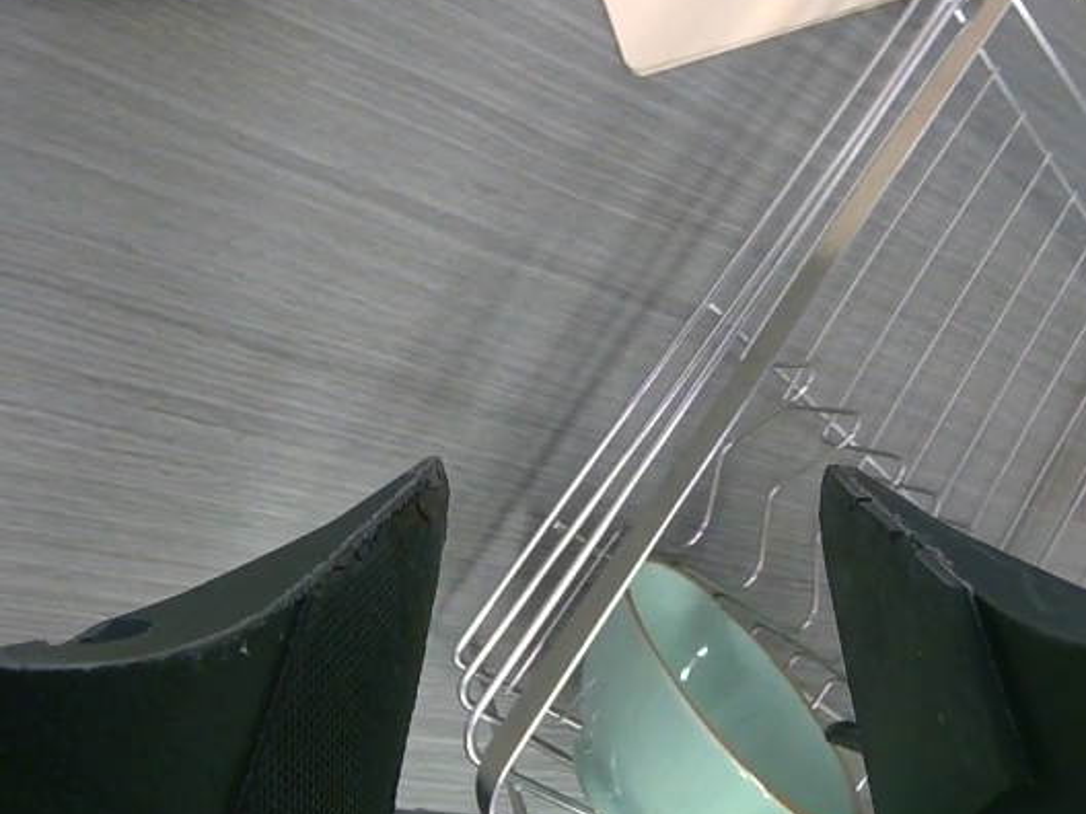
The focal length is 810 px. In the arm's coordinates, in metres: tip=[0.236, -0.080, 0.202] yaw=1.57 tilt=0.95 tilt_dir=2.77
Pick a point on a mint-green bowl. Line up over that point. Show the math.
Mint-green bowl: at (706, 761)
Going straight down, the gripper lands at: (425, 424)
Gap right in the image ≈ 0.053 m
Gap up in the image ≈ -0.091 m
Image right, in the arm's axes = (cos(yaw), sin(yaw)) = (cos(1.57), sin(1.57)) = (0.001, 1.000)
Image up, in the arm's axes = (-sin(yaw), cos(yaw)) = (-1.000, 0.001)
Move = gap right × image right + gap up × image up = 0.053 × (0.001, 1.000) + (-0.091) × (-1.000, 0.001) = (0.091, 0.053) m
Goal = tip + move = (0.236, -0.080) + (0.091, 0.053) = (0.327, -0.027) m
Length of the move = √(0.091² + 0.053²) = 0.105 m
Lined up before the move (within 0.02 m)? 0.105 ≥ 0.02, so no
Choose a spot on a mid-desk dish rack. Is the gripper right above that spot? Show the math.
Mid-desk dish rack: at (967, 313)
Going straight down, the gripper lands at: (425, 424)
Gap right in the image ≈ 0.292 m
Gap up in the image ≈ 0.054 m
Image right, in the arm's axes = (cos(yaw), sin(yaw)) = (cos(1.57), sin(1.57)) = (0.001, 1.000)
Image up, in the arm's axes = (-sin(yaw), cos(yaw)) = (-1.000, 0.001)
Move = gap right × image right + gap up × image up = 0.292 × (0.001, 1.000) + 0.054 × (-1.000, 0.001) = (-0.054, 0.292) m
Goal = tip + move = (0.236, -0.080) + (-0.054, 0.292) = (0.182, 0.212) m
Length of the move = √((-0.054)² + 0.292²) = 0.297 m
Lined up (within 0.02 m)? 0.297 ≥ 0.02, so no
